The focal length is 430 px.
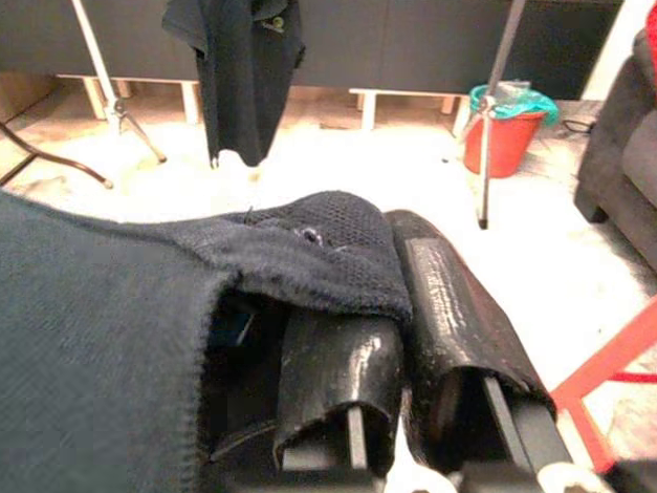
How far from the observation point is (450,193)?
4.260 feet

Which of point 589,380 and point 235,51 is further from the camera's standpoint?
point 235,51

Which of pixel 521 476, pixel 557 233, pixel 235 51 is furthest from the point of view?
pixel 557 233

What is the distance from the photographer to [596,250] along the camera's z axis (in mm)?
1118

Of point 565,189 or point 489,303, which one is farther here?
point 565,189

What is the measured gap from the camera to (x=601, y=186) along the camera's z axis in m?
1.125

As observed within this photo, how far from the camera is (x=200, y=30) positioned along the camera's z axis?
2.749 ft

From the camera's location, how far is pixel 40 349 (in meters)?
0.063

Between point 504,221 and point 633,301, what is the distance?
0.360 metres

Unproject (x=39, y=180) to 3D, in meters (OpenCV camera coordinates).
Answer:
(-0.879, -0.199, 1.279)

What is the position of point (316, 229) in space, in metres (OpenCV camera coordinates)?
(-0.002, -0.003, 0.072)

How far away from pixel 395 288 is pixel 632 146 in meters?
1.214

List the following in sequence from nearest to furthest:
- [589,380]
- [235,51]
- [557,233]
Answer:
[589,380], [235,51], [557,233]

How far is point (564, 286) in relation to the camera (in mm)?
1021

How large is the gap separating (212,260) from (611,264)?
1.259m

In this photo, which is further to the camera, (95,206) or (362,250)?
(95,206)

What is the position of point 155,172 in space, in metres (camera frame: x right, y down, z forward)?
(-0.548, -0.234, 1.338)

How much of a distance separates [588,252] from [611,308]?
184 mm

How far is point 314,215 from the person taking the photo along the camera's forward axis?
0.244ft

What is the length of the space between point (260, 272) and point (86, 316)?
31 millimetres

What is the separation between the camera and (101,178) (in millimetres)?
1230

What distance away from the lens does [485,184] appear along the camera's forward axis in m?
1.146
